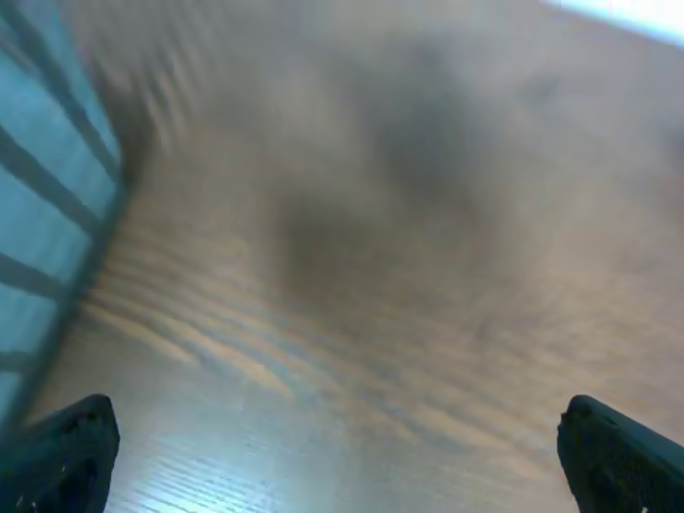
From the viewpoint of this photo, pixel (x=502, y=462) is 26.9 cm away.
Looking through the camera, pixel (x=359, y=399) is about 27.1 cm away.
The segment joining pixel (x=359, y=399) and pixel (x=656, y=284) has a length of 21.3 cm.
Between pixel (x=547, y=214) and pixel (x=614, y=247), the distance is 5.0 cm.
Between pixel (x=17, y=106) and pixel (x=234, y=181), the distance is 15.4 cm.
